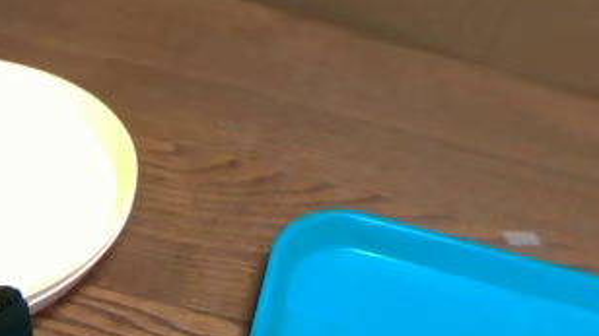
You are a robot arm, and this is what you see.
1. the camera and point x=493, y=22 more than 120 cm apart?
No.
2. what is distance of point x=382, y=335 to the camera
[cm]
Estimated at 31.5 cm.
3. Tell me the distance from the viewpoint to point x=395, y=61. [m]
0.577 m from the camera.
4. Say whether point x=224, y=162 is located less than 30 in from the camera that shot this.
Yes.
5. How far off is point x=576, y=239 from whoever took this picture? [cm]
42.2 cm, roughly.
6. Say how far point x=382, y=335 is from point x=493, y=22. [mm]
It's about 386 mm.
